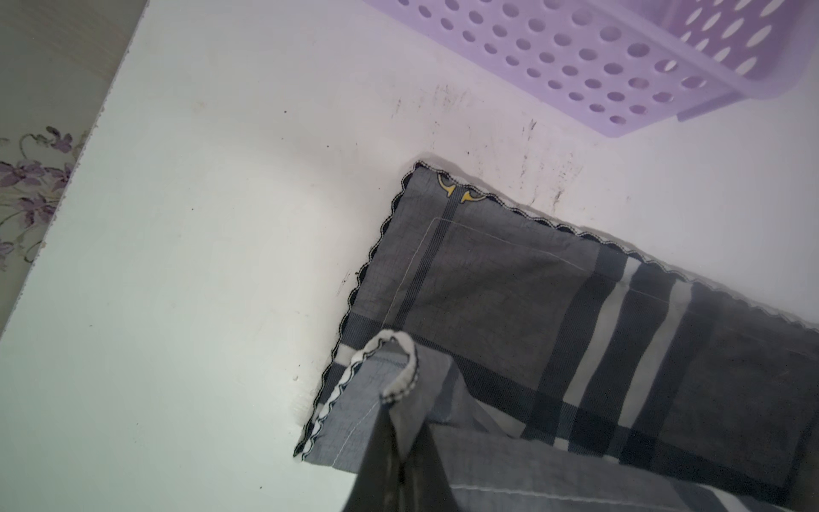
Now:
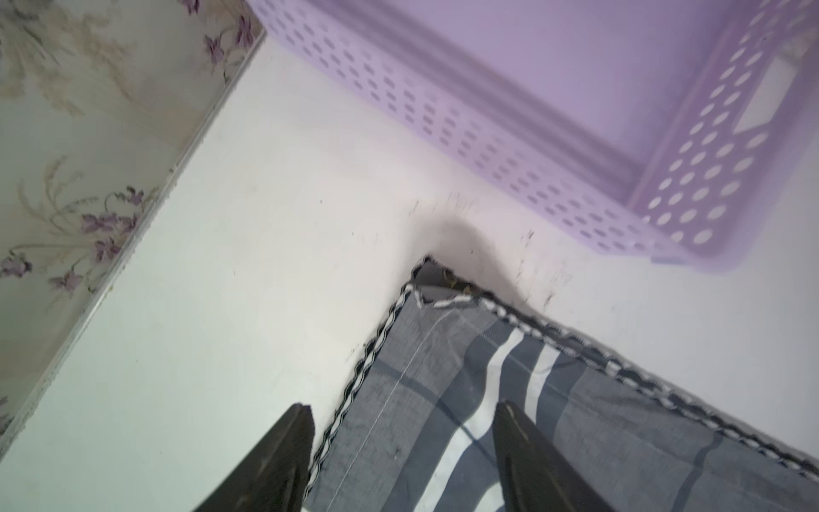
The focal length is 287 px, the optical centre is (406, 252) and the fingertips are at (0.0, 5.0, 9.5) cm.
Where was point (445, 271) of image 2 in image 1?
[440, 176]
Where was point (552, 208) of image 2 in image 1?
[558, 78]
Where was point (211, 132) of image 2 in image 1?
[137, 35]
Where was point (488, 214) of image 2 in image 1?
[482, 106]
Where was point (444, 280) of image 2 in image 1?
[440, 186]
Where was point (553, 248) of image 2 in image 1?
[559, 137]
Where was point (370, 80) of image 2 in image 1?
out of view
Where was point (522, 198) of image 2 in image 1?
[521, 76]
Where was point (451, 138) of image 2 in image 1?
[432, 2]
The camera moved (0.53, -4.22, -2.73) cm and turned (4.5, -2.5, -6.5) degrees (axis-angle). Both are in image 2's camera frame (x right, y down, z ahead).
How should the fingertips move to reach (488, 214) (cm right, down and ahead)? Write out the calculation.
Same point in image 1: (482, 106)
Lens distortion: small, but non-square pixels can throw off triangulation
Depth: about 22.5 cm
Right of the camera: about 6.4 cm
Down from the camera: about -2.8 cm
Offset = (right, down, depth) - fingertips = (6.4, -2.8, 22.5) - (0.0, 5.0, 9.5) = (6.4, -7.8, 13.0) cm
If I closed now, would that point be between the fingertips? no
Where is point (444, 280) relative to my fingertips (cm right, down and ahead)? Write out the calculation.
Same point in image 1: (440, 186)
Lens distortion: small, but non-square pixels can throw off triangulation
Depth: about 21.7 cm
Right of the camera = (x - centre x) * depth / focal length = (444 - 406) * 21.7 / 287 = 2.9 cm
Down from the camera = (y - centre y) * depth / focal length = (280 - 252) * 21.7 / 287 = 2.1 cm
Offset = (right, down, depth) - fingertips = (2.9, 2.1, 21.7) - (0.0, 5.0, 9.5) = (2.9, -2.9, 12.2) cm
If I closed now, would that point be between the fingertips? no
